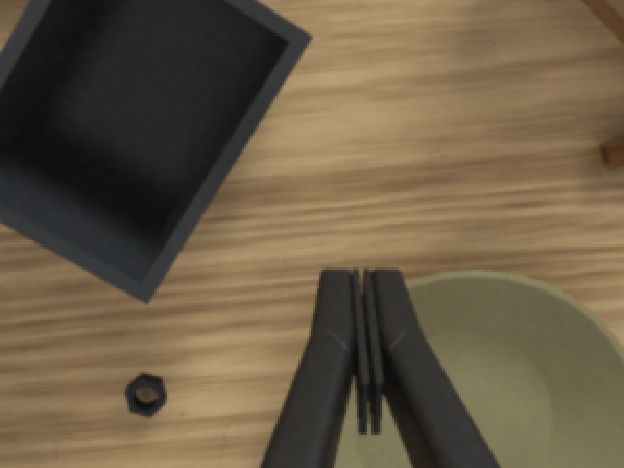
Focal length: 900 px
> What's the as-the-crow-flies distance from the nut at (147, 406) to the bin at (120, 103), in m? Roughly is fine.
Close to 0.13 m.
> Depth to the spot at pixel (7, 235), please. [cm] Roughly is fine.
Approximately 38 cm.
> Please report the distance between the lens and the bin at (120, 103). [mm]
Depth: 370 mm.
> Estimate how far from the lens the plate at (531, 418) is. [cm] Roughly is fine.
It's about 42 cm away.
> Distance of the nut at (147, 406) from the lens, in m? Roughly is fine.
0.40 m or so.
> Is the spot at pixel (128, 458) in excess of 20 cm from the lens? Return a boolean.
true
